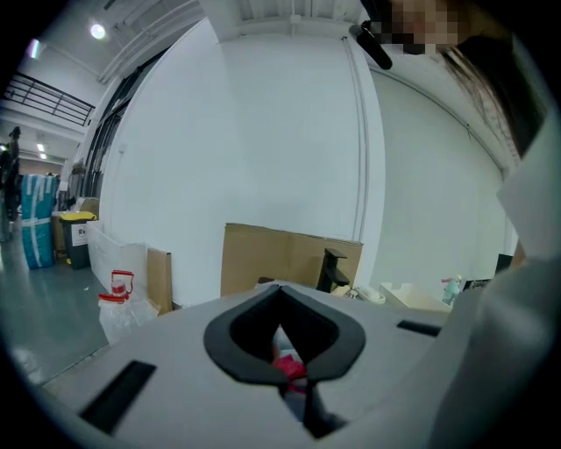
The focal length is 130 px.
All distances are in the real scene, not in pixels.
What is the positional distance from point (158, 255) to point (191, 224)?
1.025 ft

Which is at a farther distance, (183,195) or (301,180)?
(183,195)

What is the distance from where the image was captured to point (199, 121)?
615 millimetres

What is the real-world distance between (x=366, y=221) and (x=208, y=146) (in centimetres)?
87.9

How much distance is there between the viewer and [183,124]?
2.055 feet

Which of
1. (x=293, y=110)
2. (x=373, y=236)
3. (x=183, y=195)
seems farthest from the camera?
(x=183, y=195)

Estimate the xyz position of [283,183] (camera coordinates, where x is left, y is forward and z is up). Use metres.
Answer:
(-0.018, 0.576, 0.172)

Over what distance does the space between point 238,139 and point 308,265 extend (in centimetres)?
68.8

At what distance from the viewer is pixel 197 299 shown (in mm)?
618

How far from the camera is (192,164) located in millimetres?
616

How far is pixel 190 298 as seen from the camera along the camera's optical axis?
0.62 meters

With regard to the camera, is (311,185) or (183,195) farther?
(183,195)

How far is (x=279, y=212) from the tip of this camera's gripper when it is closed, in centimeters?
47.7

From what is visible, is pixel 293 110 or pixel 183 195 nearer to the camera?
pixel 293 110

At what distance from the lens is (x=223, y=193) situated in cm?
59.9

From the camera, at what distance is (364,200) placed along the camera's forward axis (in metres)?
0.53

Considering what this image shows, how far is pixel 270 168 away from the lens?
0.58 meters

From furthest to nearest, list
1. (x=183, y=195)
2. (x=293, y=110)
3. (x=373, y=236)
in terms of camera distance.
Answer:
(x=183, y=195) → (x=293, y=110) → (x=373, y=236)

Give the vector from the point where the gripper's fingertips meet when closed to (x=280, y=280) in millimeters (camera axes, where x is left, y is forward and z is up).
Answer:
(2, 432, -199)

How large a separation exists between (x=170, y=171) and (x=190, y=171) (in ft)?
0.56

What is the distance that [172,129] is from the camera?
635mm

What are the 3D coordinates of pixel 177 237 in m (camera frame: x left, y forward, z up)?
(0.566, 0.624, -0.085)

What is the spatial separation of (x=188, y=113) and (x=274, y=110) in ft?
1.95

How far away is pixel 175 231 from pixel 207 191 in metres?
0.30

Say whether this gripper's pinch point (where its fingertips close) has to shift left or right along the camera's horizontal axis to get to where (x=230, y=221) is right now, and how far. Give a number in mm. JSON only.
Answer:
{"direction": "left", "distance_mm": 239}

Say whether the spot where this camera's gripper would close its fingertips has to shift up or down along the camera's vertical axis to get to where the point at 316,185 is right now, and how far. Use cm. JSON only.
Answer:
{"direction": "up", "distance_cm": 21.6}

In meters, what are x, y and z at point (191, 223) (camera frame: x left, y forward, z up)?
(0.459, 0.615, -0.006)
